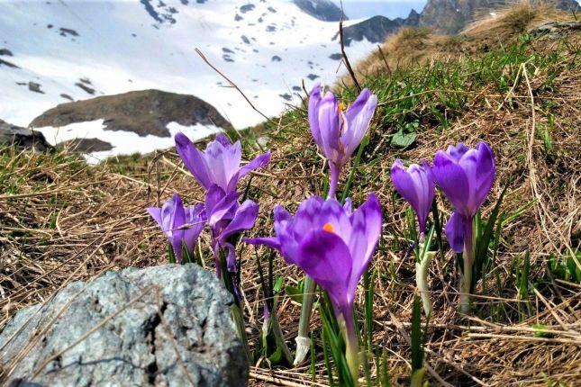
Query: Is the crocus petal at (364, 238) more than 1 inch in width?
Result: No
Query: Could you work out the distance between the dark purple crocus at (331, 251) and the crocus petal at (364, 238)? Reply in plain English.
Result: My estimate is 0.7 inches.
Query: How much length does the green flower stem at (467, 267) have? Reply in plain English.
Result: It comes to about 2.0 inches.
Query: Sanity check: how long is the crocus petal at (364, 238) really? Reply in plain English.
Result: 1.8 inches end to end.
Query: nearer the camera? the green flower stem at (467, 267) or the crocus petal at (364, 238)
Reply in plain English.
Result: The crocus petal, by the look of it.
